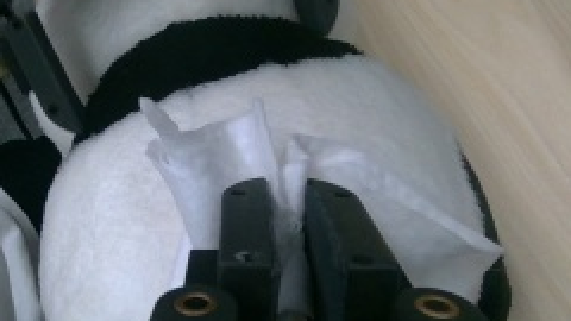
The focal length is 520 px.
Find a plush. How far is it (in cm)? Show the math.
Location: (231, 98)
Opposite edges: (64, 156), (459, 153)
Apparent size = √((459 − 64)² + (156 − 153)²) = 395 px
True size ≈ 12.0 cm
Depth = focal length × true size ÷ apparent size = 520 × 12.0 ÷ 395 = 15.8 cm
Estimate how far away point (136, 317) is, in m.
0.11
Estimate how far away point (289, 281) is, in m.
0.09
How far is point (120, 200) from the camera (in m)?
0.13
